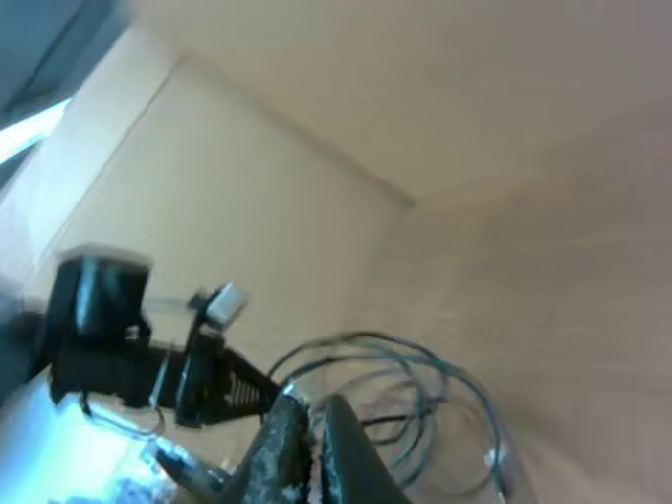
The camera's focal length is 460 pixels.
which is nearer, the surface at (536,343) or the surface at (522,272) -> the surface at (536,343)
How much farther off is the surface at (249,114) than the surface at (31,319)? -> 64.2 cm
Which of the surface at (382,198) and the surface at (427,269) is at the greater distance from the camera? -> the surface at (382,198)
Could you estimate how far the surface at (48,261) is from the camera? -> 89.0 cm
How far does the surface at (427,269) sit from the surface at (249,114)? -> 52.6 cm
